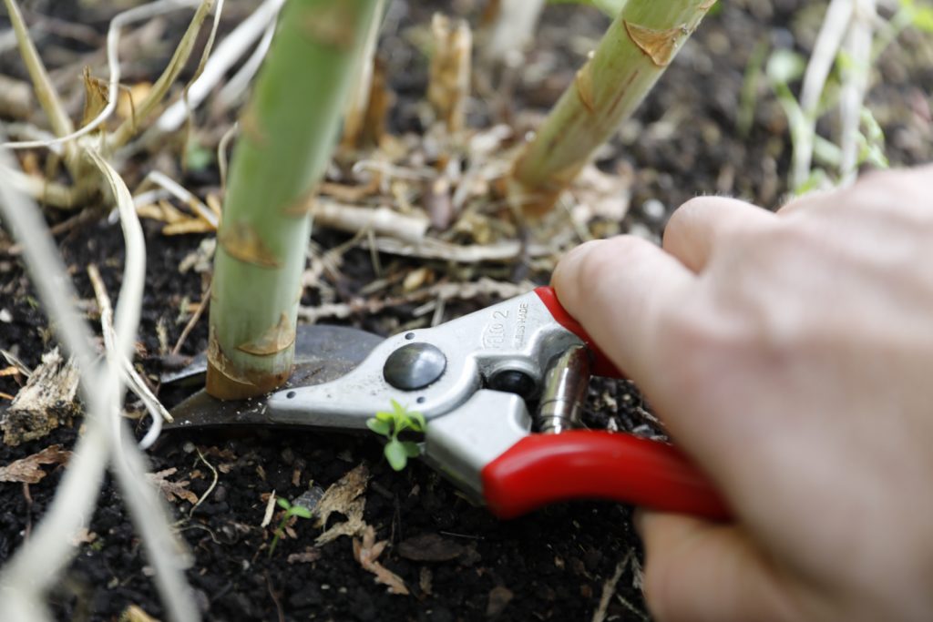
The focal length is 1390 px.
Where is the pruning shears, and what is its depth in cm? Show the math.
Pixel: (482, 409)
Edges: (189, 372), (721, 497)
Size in pixels = √((721 - 189)² + (497 - 372)²) = 546 px
Real size ≈ 14.8 cm
Depth = focal length × real size / size in pixels = 1390 × 14.8 / 546 = 37.7 cm
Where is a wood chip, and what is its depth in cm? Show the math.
Pixel: (374, 566)
Edges: (358, 538), (401, 595)
Size in pixels = √((401 - 358)² + (595 - 538)²) = 71 px
Real size ≈ 1.9 cm
Depth = focal length × real size / size in pixels = 1390 × 1.9 / 71 = 37.2 cm
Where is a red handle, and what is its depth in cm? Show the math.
Pixel: (597, 474)
Edges: (483, 469), (707, 480)
Size in pixels = √((707 - 483)² + (480 - 469)²) = 224 px
Real size ≈ 5.6 cm
Depth = focal length × real size / size in pixels = 1390 × 5.6 / 224 = 34.7 cm
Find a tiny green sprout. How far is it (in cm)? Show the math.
Pixel: (393, 431)
Edges: (393, 400), (401, 469)
Size in pixels = √((401 - 393)² + (469 - 400)²) = 69 px
Real size ≈ 1.8 cm
Depth = focal length × real size / size in pixels = 1390 × 1.8 / 69 = 36.3 cm
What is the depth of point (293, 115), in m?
0.319
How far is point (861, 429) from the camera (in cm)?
30.7
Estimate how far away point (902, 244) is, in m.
0.326
